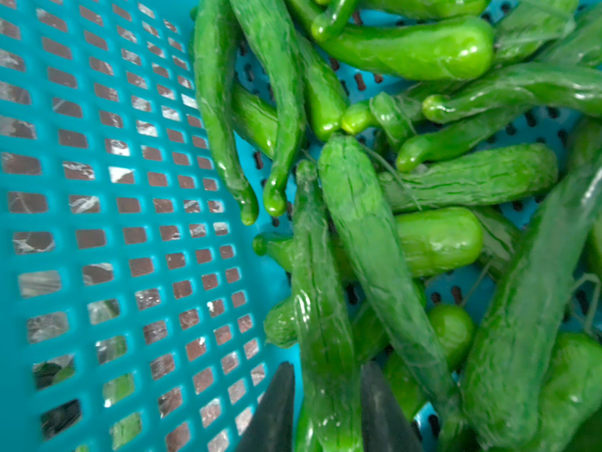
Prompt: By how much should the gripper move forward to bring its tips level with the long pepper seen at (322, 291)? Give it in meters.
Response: about 0.02m

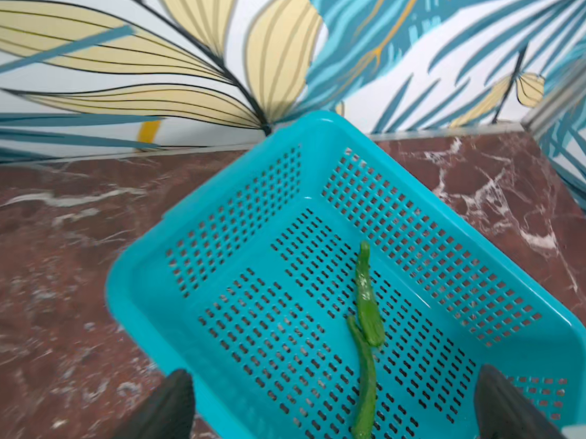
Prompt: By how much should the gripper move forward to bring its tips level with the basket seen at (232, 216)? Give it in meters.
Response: about 0.22m

